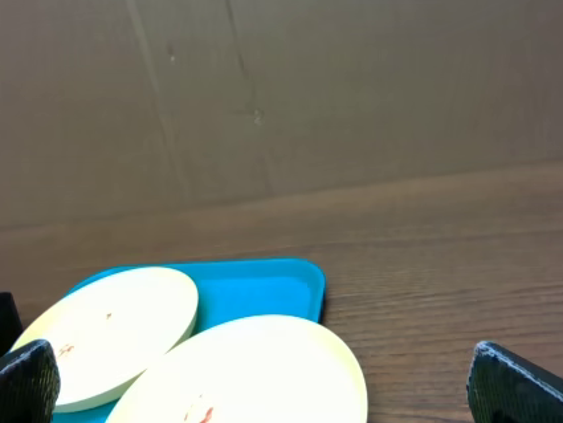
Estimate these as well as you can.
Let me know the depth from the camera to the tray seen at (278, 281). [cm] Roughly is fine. about 45 centimeters
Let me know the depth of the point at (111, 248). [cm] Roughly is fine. about 62 centimeters
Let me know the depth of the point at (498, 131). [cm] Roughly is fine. about 56 centimeters
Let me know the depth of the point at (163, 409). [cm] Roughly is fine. about 32 centimeters
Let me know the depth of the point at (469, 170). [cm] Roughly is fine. about 59 centimeters
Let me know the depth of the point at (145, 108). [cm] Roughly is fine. about 64 centimeters
